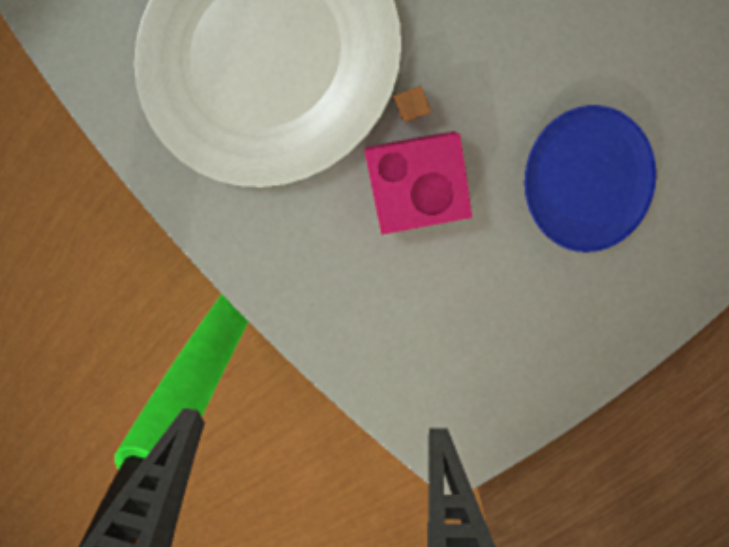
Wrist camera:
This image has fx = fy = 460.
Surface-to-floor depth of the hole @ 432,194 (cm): 1
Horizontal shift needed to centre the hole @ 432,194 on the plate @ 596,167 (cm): 17
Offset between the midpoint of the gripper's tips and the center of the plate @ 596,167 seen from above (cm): 23
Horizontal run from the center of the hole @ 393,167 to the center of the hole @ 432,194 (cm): 4
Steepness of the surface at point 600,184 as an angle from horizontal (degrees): 0
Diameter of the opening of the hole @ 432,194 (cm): 4
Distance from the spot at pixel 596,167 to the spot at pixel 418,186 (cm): 18
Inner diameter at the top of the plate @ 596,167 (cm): 15
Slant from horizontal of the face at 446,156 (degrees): 0
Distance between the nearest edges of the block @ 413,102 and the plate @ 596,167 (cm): 10
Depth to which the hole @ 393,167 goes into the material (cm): 1
